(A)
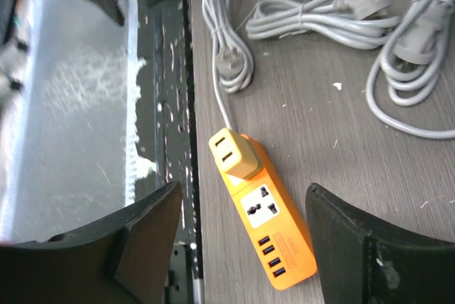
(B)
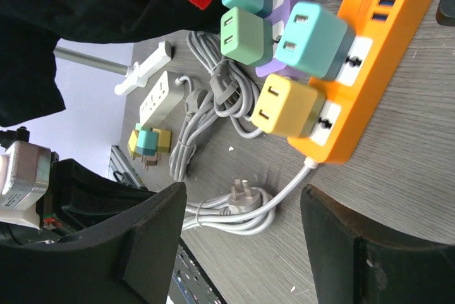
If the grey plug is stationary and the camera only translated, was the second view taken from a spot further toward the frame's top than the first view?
Yes
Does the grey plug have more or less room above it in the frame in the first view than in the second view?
Less
